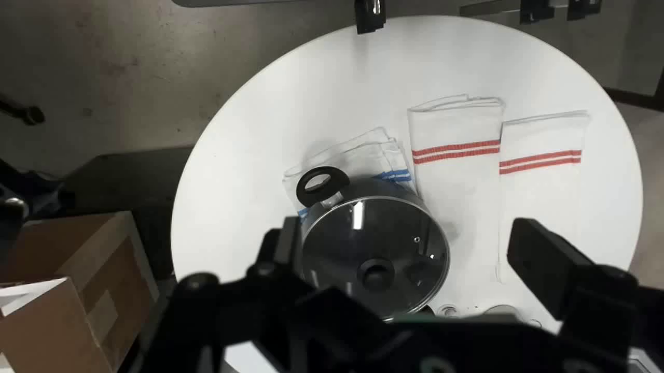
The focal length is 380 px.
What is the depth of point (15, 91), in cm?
136.8
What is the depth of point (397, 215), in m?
0.59
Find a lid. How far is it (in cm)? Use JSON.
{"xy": [374, 246], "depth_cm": 61.7}
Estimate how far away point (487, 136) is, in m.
0.65
